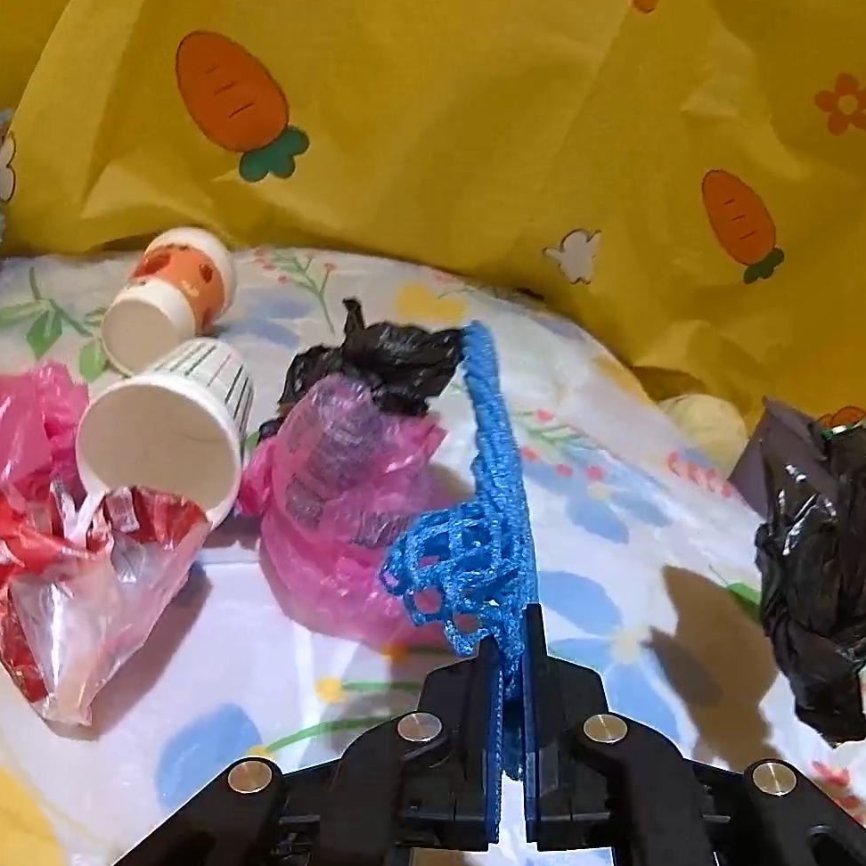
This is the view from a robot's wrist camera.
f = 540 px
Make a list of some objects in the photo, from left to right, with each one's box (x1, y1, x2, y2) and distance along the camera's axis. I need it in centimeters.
1. white paper cup: [76, 338, 255, 527], 16.4 cm
2. orange and white cup: [100, 227, 236, 375], 24.7 cm
3. pink plastic bag: [239, 375, 451, 648], 16.7 cm

